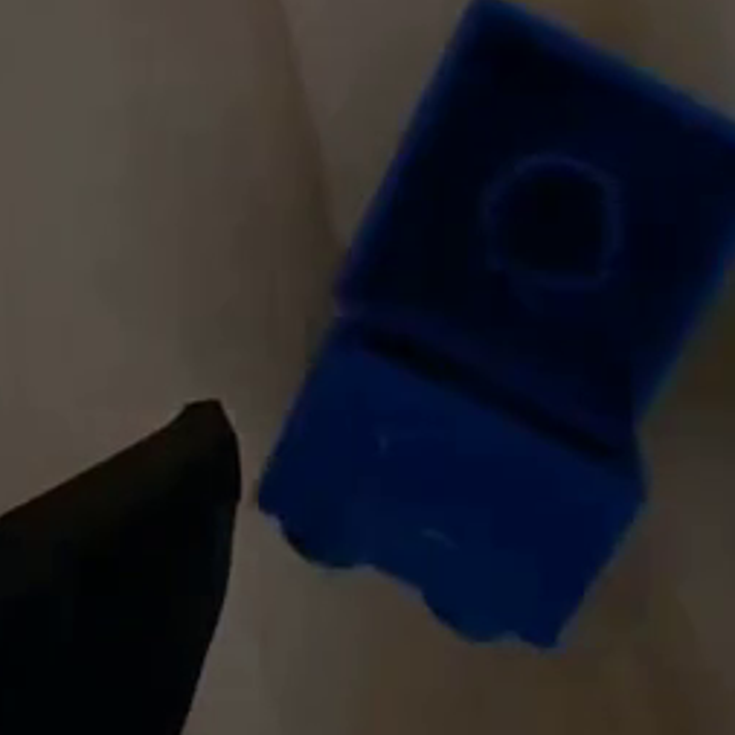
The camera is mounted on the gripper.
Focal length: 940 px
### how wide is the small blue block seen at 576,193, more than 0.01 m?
yes

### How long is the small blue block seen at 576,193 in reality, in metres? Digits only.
0.051

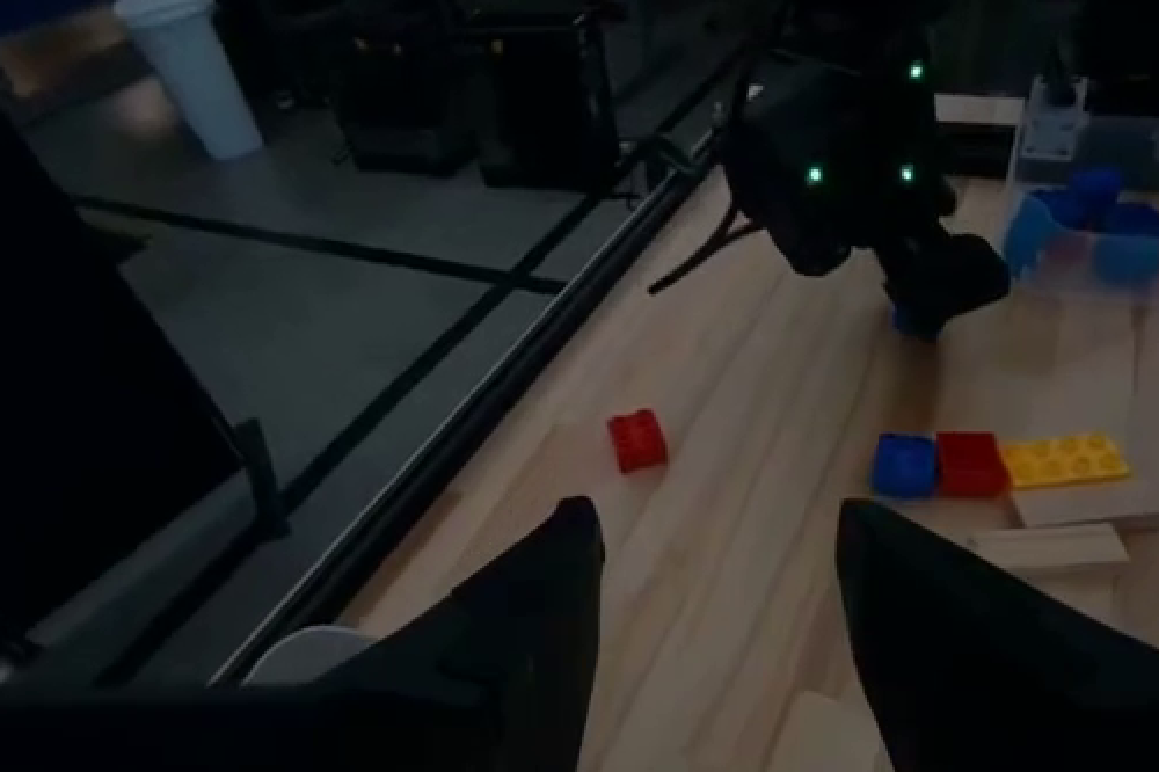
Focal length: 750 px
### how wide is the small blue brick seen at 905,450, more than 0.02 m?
yes

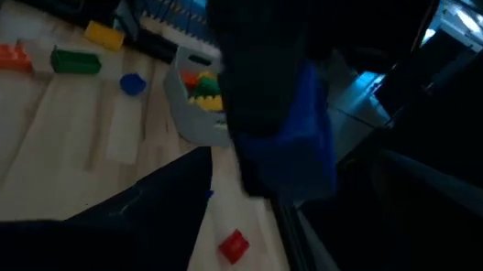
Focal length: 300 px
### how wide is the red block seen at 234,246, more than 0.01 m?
yes

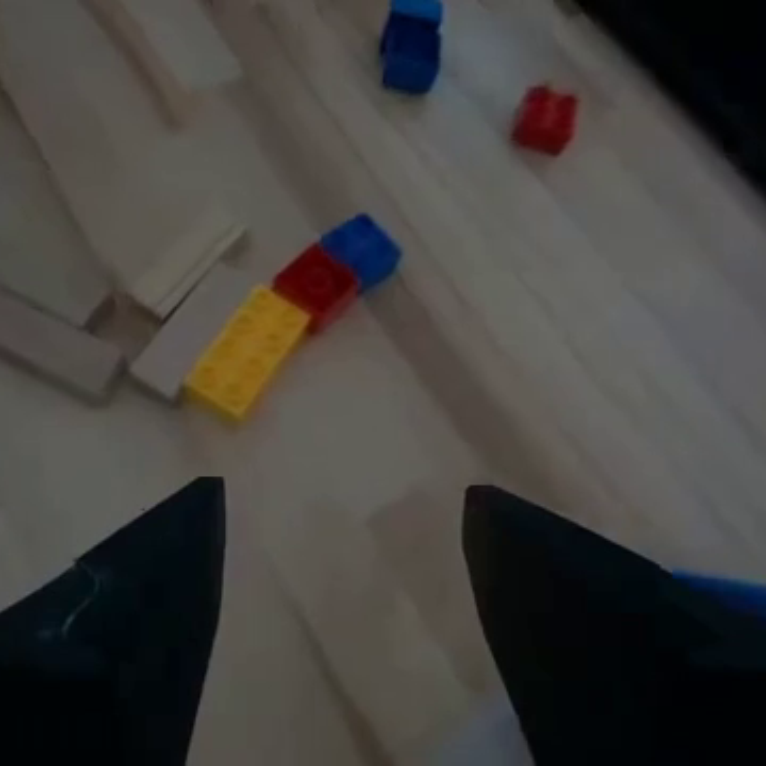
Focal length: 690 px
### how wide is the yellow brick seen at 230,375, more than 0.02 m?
yes

